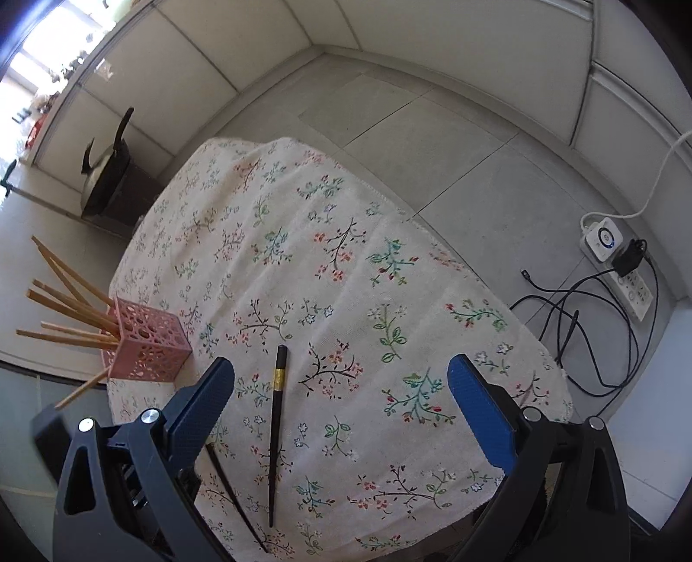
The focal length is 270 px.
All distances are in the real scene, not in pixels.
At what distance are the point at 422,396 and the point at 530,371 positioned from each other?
0.276 feet

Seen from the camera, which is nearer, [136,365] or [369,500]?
[369,500]

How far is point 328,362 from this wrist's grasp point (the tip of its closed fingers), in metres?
0.088

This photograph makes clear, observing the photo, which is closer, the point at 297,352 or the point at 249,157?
the point at 297,352

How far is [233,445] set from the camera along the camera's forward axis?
225mm

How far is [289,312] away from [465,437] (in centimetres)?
18.3

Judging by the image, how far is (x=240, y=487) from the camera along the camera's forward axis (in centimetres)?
20.7

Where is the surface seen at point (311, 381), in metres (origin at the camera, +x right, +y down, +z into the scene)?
(-0.026, 0.081, 0.215)

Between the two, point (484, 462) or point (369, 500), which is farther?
point (369, 500)

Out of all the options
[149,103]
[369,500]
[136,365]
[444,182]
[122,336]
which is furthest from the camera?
[149,103]

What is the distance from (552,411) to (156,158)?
139.6 cm

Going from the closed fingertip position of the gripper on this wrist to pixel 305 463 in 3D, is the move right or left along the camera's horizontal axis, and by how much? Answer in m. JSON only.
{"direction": "left", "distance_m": 0.032}

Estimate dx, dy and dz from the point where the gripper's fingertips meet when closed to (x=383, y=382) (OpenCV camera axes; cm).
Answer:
(3.1, 3.7, 6.3)

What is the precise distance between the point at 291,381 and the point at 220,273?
15.9 centimetres

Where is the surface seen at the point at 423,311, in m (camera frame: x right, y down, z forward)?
(0.062, 0.019, 0.194)

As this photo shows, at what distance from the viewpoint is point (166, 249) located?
1.166 ft

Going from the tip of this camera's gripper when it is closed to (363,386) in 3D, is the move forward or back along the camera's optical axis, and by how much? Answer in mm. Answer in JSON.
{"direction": "forward", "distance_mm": 68}

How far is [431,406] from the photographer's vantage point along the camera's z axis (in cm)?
17.0

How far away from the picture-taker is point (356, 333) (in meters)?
0.210

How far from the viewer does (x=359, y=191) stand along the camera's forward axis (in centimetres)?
25.6

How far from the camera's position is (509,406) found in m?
0.068

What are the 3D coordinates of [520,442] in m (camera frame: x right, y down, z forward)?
(0.053, 0.046, 0.055)

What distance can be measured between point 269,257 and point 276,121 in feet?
2.669

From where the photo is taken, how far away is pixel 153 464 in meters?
0.043

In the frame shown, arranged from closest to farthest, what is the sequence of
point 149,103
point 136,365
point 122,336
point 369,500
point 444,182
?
point 369,500, point 122,336, point 136,365, point 444,182, point 149,103

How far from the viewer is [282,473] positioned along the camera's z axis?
0.648ft

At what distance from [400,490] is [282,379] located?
13.9 cm
